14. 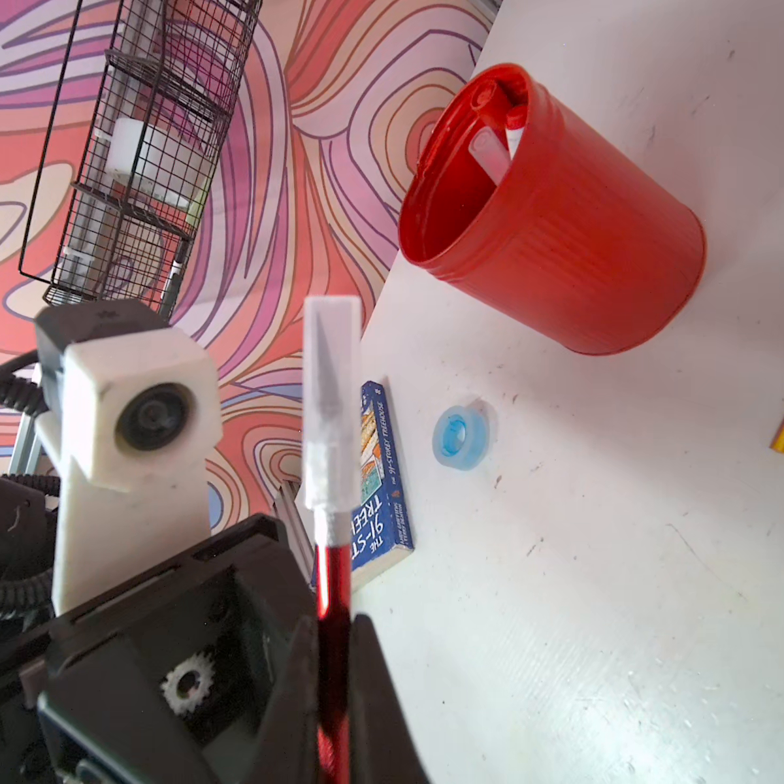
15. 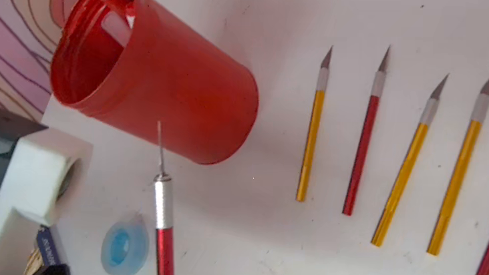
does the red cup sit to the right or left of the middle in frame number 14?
Right.
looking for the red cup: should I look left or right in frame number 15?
Left.
